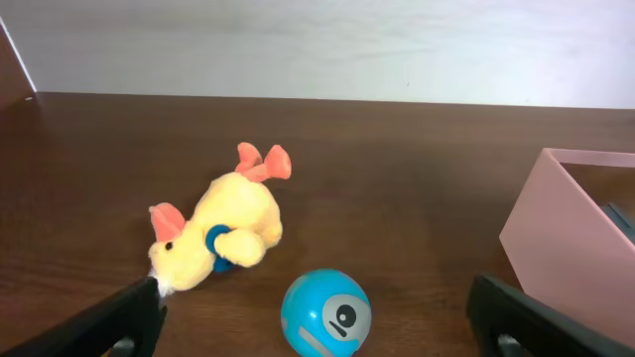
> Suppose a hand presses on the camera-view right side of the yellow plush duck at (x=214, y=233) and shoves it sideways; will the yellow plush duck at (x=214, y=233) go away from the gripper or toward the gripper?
away from the gripper
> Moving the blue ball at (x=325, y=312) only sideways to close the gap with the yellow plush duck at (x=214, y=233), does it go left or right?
left
